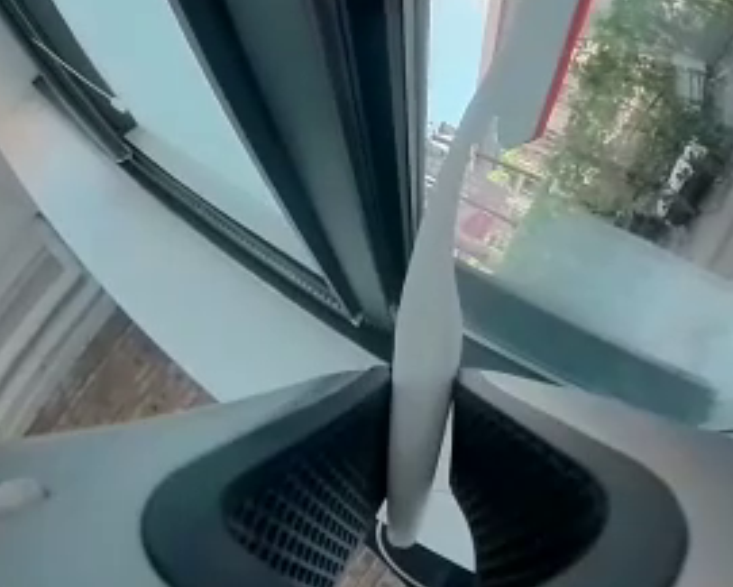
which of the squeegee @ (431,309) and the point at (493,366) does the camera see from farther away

The point at (493,366) is further away.

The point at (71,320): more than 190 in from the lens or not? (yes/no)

No.

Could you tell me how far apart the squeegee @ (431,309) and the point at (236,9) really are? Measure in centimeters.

About 18.6 cm.

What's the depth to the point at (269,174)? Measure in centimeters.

It's roughly 32.1 cm from the lens.

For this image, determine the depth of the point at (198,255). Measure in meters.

0.932 m from the camera.

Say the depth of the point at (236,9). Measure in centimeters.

17.6 cm from the camera.

